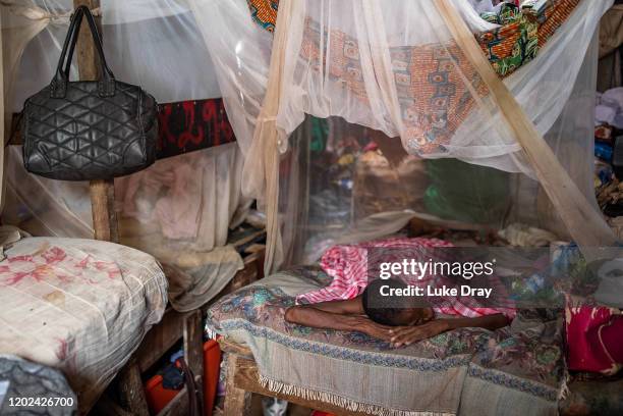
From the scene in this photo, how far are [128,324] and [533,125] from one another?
1665 mm

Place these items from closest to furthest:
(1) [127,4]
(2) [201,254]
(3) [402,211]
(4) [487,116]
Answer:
(4) [487,116]
(1) [127,4]
(2) [201,254]
(3) [402,211]

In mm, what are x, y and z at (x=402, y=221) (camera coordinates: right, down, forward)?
(764, 115, 4090)

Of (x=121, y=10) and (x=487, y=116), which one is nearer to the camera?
(x=487, y=116)

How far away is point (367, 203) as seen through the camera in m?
4.52

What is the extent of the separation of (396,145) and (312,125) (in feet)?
2.72

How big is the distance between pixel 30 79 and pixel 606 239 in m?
2.68

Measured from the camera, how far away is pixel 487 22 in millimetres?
1789

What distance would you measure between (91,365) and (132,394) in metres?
0.70

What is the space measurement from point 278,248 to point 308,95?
1.00 m

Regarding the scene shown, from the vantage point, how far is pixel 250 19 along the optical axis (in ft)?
6.81

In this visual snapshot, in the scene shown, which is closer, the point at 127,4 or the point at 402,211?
the point at 127,4

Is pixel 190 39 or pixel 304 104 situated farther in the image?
pixel 190 39

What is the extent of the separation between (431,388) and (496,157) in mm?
983

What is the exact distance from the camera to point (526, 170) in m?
1.90

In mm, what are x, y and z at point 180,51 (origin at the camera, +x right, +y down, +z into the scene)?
(-693, -828, 2584)

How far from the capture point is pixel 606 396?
1823 millimetres

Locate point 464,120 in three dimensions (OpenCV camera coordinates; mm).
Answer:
(596, -339, 1897)

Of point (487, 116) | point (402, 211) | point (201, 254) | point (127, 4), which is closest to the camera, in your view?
point (487, 116)

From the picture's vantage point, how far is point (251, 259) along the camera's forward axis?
133 inches

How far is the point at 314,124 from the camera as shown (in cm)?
430

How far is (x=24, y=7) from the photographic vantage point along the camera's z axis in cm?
201

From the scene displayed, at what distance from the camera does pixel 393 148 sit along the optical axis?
14.5 ft
